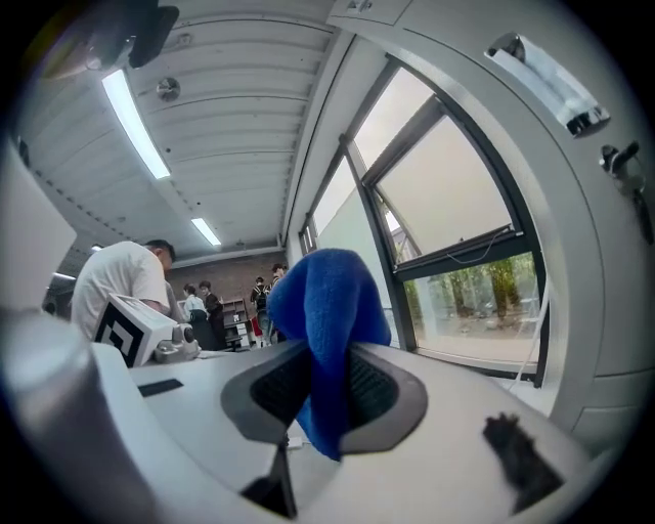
In this picture, how far from the camera is the cloth at (322, 307)? Answer in a sentence. I'd say 9.2 cm.
Please estimate how far pixel (382, 139) lies from the cloth at (322, 307). Tell me briefly. 145.3 cm
From the camera's point of view, which is nearer: pixel (413, 191) or pixel (279, 225)? Answer in a sentence. I'd say pixel (413, 191).
how far away is pixel (382, 139) from the camera in this shot
Tell me briefly. Roughly 102.8 cm.
I want to know how far pixel (413, 191) is from pixel (461, 355). Answer in a sentence. It's about 118.8 cm.
Give me the range from the camera to pixel (461, 355). Tell me briefly. Looks like 73.5 cm.
